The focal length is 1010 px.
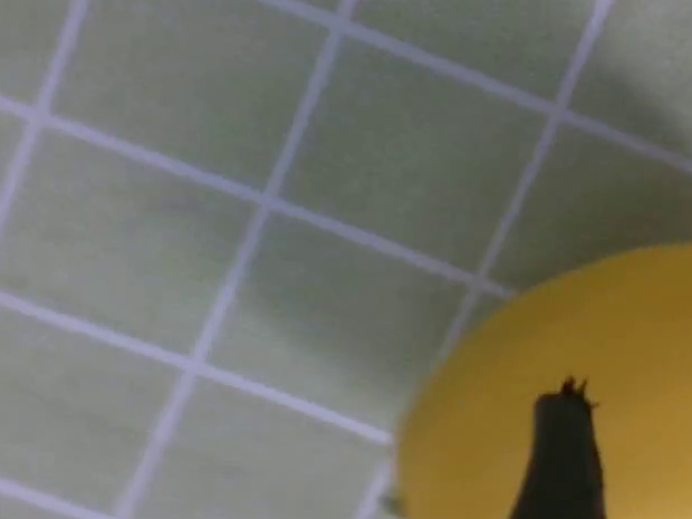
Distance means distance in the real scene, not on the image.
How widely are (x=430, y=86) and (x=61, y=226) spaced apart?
0.270ft

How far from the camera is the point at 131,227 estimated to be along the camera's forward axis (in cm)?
21.8

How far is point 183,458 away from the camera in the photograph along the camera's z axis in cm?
22.8

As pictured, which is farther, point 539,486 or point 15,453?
point 15,453

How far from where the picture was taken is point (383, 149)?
0.212 m

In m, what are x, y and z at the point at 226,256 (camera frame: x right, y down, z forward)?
(-0.025, -0.001, 0.218)

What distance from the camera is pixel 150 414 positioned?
22.6cm

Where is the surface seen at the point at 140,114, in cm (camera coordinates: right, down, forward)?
(-4.2, -3.0, 21.2)

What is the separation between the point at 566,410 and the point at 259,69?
125 millimetres

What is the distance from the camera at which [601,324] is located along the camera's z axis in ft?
0.589

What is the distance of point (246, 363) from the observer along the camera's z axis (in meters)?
0.223

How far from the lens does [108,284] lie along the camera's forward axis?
22.0 centimetres

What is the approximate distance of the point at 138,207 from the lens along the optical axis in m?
0.217

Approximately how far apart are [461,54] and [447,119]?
0.014 meters

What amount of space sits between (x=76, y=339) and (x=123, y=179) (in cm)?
3.6

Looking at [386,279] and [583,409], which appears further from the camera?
[386,279]

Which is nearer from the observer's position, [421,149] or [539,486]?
[539,486]

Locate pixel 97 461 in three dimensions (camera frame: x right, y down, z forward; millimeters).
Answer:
(-54, 44, 229)

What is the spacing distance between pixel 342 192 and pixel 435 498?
66mm

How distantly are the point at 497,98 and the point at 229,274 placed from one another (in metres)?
0.068

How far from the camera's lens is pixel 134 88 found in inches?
8.32
